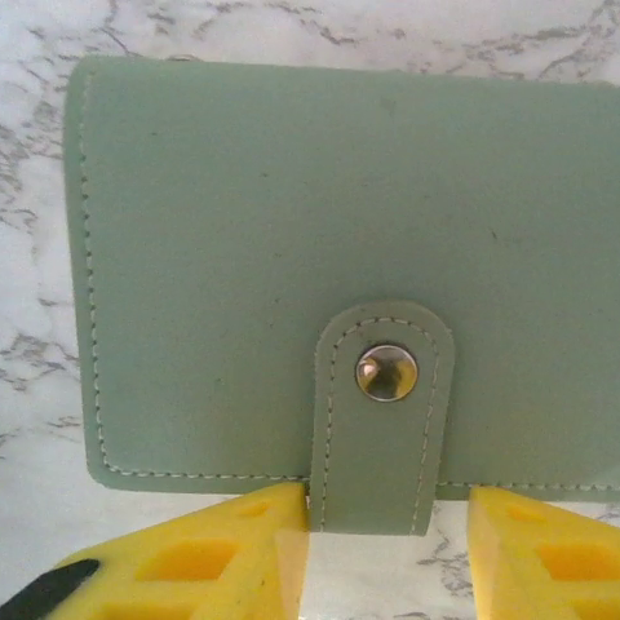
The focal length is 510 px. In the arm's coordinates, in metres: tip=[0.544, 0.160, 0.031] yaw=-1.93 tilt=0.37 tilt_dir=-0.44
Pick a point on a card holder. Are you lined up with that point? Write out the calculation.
Card holder: at (386, 246)
Spot straight below the gripper: (389, 510)
Error right in the picture ≈ -0.001 m
Error up in the picture ≈ 0.048 m
Picture right, in the arm's axes = (cos(yaw), sin(yaw)) = (cos(-1.93), sin(-1.93)) = (-0.352, -0.936)
Picture up, in the arm's axes = (-sin(yaw), cos(yaw)) = (0.936, -0.352)
Move = error right · picture right + error up · picture up = -0.001 · (-0.352, -0.936) + 0.048 · (0.936, -0.352) = (0.045, -0.016) m
New position = tip + move = (0.544, 0.160) + (0.045, -0.016) = (0.589, 0.144) m
Length of the move = √(0.045² + (-0.016)²) = 0.048 m
Lined up (within 0.02 m)? 0.048 ≥ 0.02, so no
